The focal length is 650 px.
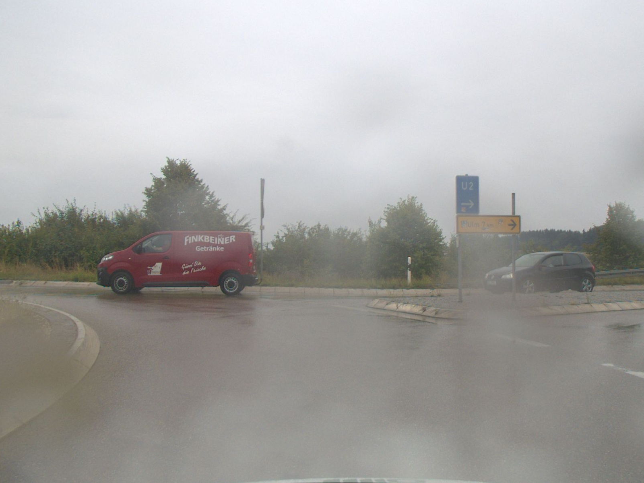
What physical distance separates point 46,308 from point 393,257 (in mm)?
19785

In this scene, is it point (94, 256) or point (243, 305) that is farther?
point (94, 256)

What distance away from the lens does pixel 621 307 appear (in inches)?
621

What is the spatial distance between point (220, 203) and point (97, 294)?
27.3ft

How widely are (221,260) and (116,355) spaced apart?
11.2 m

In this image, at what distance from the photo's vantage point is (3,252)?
3159 cm

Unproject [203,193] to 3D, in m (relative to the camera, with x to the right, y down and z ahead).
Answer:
(-5.47, -2.11, 30.31)

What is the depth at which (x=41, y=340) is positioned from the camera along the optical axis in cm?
922

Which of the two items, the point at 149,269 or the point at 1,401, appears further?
the point at 149,269

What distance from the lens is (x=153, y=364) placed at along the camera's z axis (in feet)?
27.1

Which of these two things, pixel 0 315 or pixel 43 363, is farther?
pixel 0 315

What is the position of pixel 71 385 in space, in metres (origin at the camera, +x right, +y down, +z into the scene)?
(-2.53, 1.39, 6.65)

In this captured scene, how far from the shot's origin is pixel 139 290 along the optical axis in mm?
19718

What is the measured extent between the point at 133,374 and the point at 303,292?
15017 millimetres

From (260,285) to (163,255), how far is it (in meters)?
3.08

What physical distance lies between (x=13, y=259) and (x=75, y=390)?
28.1 m

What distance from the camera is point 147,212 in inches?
1220

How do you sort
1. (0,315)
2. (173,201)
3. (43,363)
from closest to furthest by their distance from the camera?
(43,363) < (0,315) < (173,201)

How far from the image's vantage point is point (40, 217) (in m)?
34.8

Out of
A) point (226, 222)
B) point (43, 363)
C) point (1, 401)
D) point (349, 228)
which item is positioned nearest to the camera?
point (1, 401)

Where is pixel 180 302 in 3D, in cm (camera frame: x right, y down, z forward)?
(-427, 176, 1984)

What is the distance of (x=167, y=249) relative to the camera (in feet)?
65.5

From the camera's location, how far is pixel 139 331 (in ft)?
36.4
